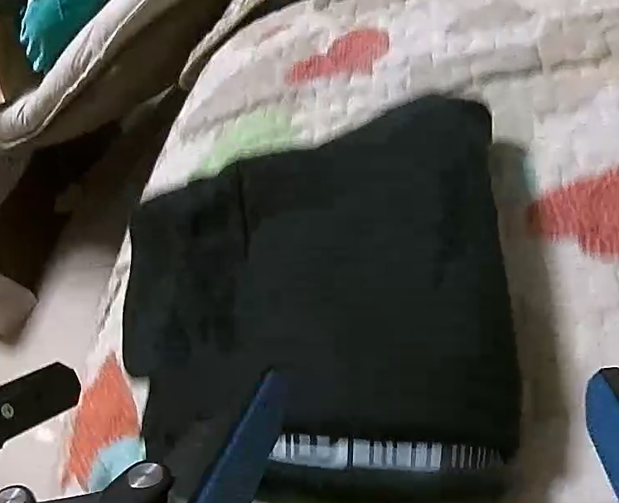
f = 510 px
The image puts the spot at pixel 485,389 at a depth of sixteen centimetres.
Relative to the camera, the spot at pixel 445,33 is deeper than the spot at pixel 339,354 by seventeen centimetres.
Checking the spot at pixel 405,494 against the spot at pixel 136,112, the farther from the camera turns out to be the spot at pixel 136,112.
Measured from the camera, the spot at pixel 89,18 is sixty-three centimetres away.
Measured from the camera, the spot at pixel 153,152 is one hundred twenty-five centimetres away.
